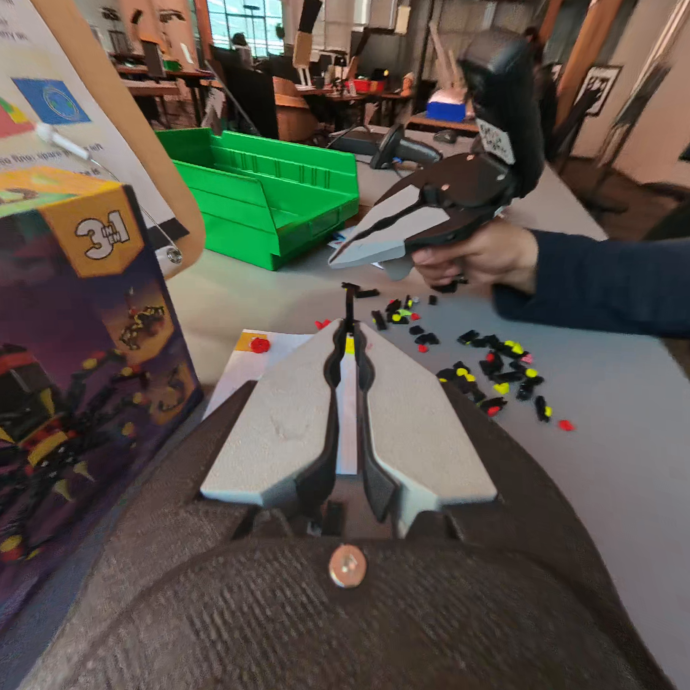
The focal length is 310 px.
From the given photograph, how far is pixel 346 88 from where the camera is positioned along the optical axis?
393.6 cm

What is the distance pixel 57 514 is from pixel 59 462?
26 mm

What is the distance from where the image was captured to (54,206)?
10.9cm

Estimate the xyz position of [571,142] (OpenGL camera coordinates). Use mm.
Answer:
(2065, 1831, -2773)

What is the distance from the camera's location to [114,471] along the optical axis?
0.519ft

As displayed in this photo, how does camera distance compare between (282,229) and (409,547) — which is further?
(282,229)

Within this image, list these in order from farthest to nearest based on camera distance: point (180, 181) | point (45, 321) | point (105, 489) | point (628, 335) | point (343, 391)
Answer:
point (628, 335)
point (180, 181)
point (343, 391)
point (105, 489)
point (45, 321)

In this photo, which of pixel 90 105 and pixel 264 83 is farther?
pixel 264 83

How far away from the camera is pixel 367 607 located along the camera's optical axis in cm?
4.4

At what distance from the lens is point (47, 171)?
0.442ft

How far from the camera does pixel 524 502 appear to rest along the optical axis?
61mm

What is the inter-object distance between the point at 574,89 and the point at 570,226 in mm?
3318

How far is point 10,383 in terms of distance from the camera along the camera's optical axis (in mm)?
107

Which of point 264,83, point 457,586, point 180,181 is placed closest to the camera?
point 457,586

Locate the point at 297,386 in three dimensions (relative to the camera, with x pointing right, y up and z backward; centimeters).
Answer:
(-1.4, -1.3, -9.3)

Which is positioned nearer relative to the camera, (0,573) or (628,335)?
(0,573)

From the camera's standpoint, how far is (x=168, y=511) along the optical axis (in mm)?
61

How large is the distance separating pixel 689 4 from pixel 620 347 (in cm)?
718.6

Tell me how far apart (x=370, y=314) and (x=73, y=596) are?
0.276 metres

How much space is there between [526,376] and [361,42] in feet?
16.087

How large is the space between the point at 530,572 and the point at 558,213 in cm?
72.2

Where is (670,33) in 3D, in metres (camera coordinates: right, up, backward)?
(4.484, 4.276, -4.199)

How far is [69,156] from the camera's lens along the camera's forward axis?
20.1 centimetres
